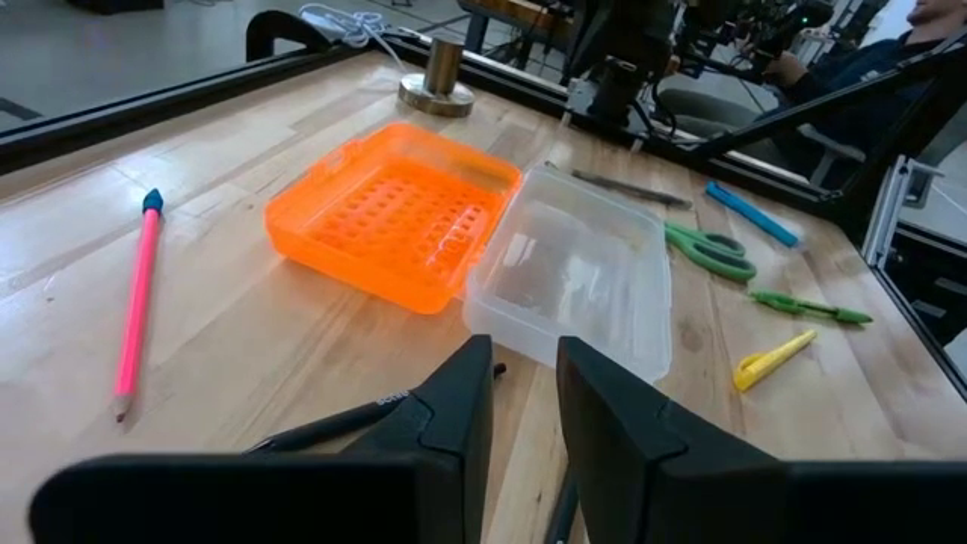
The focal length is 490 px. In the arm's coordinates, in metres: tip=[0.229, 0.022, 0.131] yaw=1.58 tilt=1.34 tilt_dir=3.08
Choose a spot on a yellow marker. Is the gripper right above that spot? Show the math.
Yellow marker: at (760, 363)
Spot straight below the gripper: below the picture
Offset right in the picture ≈ 0.234 m
Offset up in the picture ≈ 0.185 m
Picture right, in the arm's axes = (cos(yaw), sin(yaw)) = (cos(1.58), sin(1.58)) = (-0.009, 1.000)
Picture up, in the arm's axes = (-sin(yaw), cos(yaw)) = (-1.000, -0.009)
Move = offset right · picture right + offset up · picture up = 0.234 · (-0.009, 1.000) + 0.185 · (-1.000, -0.009) = (-0.187, 0.232) m
Target = tip + move = (0.229, 0.022) + (-0.187, 0.232) = (0.042, 0.254) m
Length of the move = √((-0.187)² + 0.232²) = 0.298 m
Lined up (within 0.02 m)? 0.298 ≥ 0.02, so no
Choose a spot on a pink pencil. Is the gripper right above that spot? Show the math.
Pink pencil: at (126, 386)
Spot straight below the gripper: below the picture
Offset right in the picture ≈ -0.145 m
Offset up in the picture ≈ 0.074 m
Picture right, in the arm's axes = (cos(yaw), sin(yaw)) = (cos(1.58), sin(1.58)) = (-0.009, 1.000)
Picture up, in the arm's axes = (-sin(yaw), cos(yaw)) = (-1.000, -0.009)
Move = offset right · picture right + offset up · picture up = -0.145 · (-0.009, 1.000) + 0.074 · (-1.000, -0.009) = (-0.073, -0.146) m
Target = tip + move = (0.229, 0.022) + (-0.073, -0.146) = (0.156, -0.124) m
Length of the move = √((-0.073)² + (-0.146)²) = 0.163 m
Lined up (within 0.02 m)? 0.163 ≥ 0.02, so no
